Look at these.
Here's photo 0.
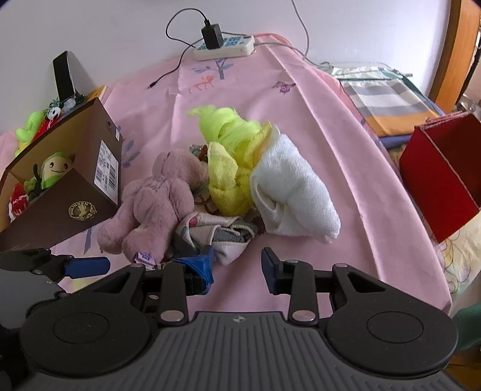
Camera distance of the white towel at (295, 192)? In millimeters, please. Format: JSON {"estimate_mm": 219}
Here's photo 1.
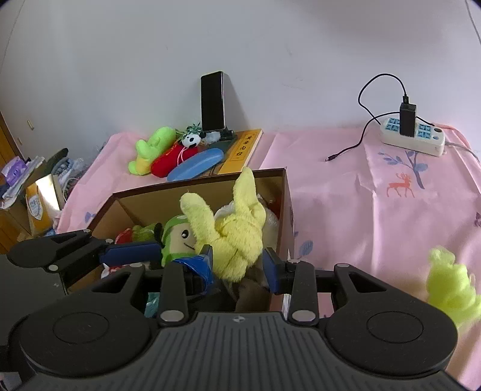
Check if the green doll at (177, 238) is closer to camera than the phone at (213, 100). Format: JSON {"estimate": true}
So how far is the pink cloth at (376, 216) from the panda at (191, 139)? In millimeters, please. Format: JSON {"estimate_mm": 502}
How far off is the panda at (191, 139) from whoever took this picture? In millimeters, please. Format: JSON {"estimate_mm": 608}
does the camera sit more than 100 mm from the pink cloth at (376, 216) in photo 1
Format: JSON {"estimate": true}
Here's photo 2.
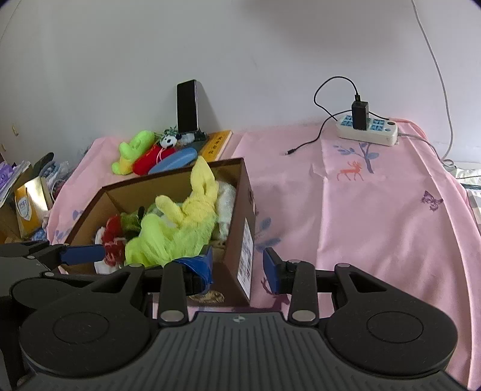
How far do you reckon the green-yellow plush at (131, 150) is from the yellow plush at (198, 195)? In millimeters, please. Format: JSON {"estimate_mm": 504}
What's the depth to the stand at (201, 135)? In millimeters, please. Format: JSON {"estimate_mm": 709}
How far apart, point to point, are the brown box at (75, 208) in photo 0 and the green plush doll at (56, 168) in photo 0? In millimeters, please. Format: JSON {"estimate_mm": 151}
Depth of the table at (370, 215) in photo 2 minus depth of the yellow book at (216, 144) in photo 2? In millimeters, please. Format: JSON {"estimate_mm": -328}
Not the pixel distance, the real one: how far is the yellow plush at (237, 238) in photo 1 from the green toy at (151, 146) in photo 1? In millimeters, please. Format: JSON {"estimate_mm": 555}
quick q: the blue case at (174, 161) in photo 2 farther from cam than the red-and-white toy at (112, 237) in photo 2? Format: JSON {"estimate": true}
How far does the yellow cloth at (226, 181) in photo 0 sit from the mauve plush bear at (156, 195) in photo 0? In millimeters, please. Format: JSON {"estimate_mm": 78}
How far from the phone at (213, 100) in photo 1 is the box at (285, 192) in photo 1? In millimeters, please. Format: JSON {"estimate_mm": 419}
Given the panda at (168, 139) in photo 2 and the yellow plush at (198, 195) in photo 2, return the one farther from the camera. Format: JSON {"estimate": "panda"}
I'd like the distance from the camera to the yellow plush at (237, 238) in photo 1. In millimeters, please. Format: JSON {"estimate_mm": 192}
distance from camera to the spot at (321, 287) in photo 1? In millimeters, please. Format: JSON {"estimate_mm": 86}
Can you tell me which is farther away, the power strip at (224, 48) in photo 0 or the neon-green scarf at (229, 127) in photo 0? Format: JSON {"estimate": "power strip"}
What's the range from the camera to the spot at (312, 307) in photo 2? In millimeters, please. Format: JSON {"estimate_mm": 60}
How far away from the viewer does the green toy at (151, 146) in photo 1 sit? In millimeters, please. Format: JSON {"estimate_mm": 641}
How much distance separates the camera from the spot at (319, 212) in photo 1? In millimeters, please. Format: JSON {"estimate_mm": 356}
